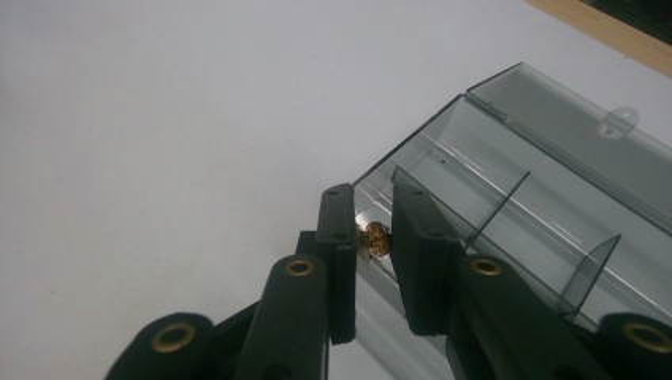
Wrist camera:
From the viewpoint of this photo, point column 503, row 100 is 27.6 cm away.
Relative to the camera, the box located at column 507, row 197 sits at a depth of 21.9 cm.
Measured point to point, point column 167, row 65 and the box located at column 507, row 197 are 26.7 cm apart.
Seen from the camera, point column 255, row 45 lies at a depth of 28.9 cm.
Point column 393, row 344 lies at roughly 17.7 cm from the camera.
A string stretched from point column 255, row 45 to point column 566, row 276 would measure 28.1 cm.
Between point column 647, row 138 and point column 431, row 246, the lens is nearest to point column 431, row 246.
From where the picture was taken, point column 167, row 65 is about 26.8 cm away.
